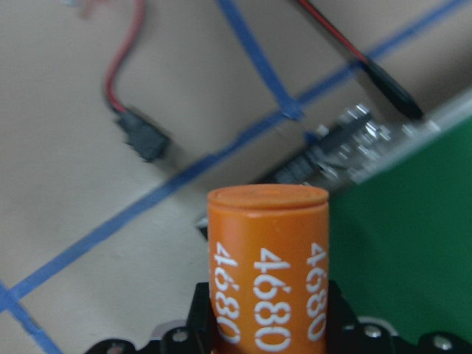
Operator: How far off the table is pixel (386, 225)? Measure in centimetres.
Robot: 7
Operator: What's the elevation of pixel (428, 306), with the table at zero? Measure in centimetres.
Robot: 7
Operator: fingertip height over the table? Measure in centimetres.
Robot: 9
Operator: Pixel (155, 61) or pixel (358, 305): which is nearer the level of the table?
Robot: pixel (155, 61)
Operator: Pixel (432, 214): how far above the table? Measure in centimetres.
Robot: 7
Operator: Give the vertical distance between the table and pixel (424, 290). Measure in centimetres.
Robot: 7
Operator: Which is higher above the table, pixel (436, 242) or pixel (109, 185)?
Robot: pixel (436, 242)
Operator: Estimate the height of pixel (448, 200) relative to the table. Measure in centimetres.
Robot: 7
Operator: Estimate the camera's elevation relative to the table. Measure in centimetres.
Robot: 24
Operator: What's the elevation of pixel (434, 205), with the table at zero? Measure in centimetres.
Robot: 7
